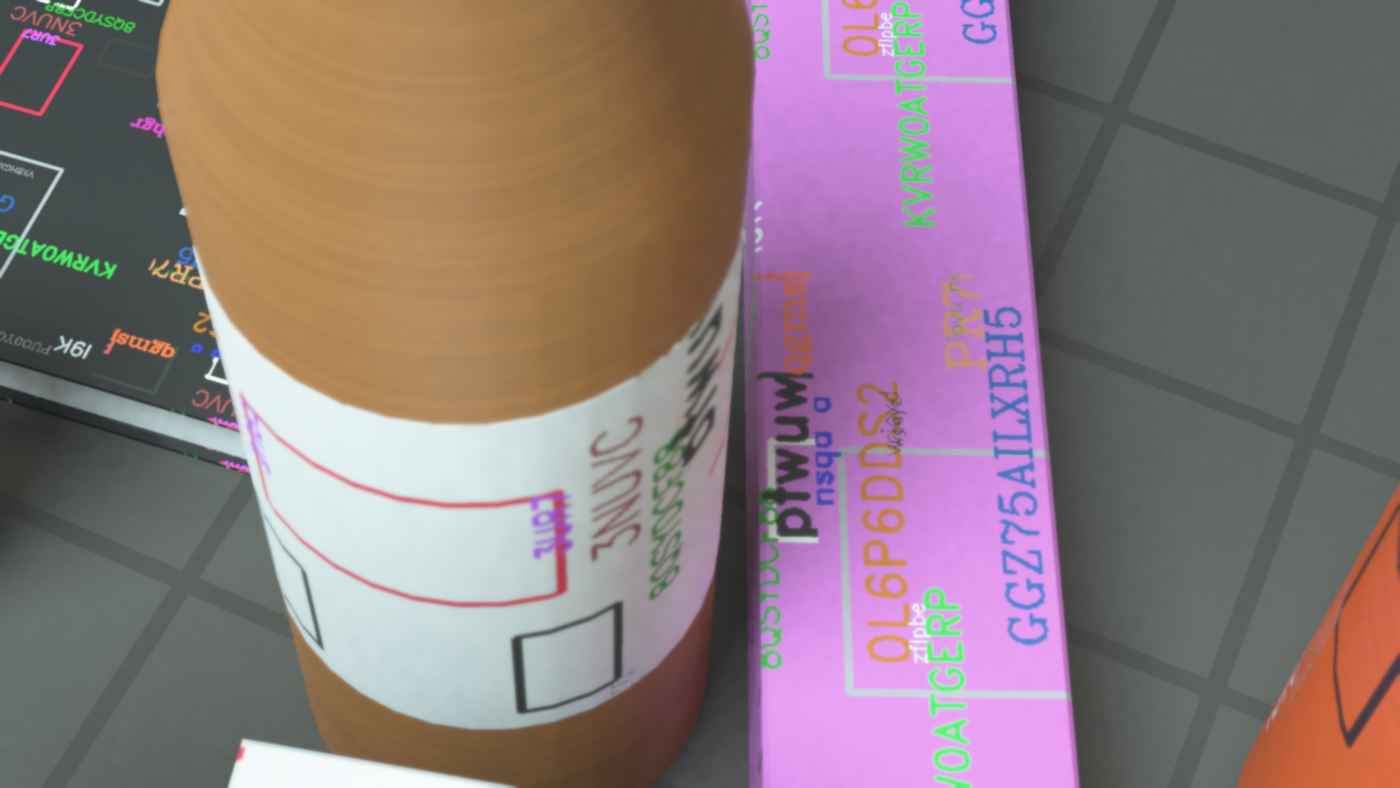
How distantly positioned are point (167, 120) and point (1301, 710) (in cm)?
16.2

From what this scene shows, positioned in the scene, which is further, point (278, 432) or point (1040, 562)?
point (1040, 562)

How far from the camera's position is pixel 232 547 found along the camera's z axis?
36.4 cm

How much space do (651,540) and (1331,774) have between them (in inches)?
3.47

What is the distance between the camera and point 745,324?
0.383m

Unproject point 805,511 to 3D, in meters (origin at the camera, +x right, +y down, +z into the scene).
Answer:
(0.015, 0.016, 0.331)

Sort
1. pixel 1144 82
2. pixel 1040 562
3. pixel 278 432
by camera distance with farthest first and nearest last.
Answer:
pixel 1144 82 → pixel 1040 562 → pixel 278 432

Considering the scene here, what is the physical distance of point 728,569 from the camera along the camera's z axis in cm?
36.5

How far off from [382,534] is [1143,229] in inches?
7.12

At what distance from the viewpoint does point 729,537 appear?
36.8 centimetres

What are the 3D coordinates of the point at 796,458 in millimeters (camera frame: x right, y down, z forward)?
(14, 9, 335)

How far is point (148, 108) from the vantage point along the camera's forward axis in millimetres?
391

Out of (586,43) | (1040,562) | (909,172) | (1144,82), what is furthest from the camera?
(1144,82)

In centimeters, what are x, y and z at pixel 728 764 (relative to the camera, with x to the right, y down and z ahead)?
(0.4, 5.4, 34.8)

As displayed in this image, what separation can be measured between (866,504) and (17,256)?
142mm

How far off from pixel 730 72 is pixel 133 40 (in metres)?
0.196

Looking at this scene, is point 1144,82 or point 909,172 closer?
point 909,172

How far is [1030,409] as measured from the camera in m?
0.341

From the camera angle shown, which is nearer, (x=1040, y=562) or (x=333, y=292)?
(x=333, y=292)

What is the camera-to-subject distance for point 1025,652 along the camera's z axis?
1.051 feet

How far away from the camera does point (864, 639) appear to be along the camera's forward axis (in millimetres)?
321

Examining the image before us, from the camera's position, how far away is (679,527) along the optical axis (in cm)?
28.5

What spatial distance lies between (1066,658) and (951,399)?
4.3 centimetres
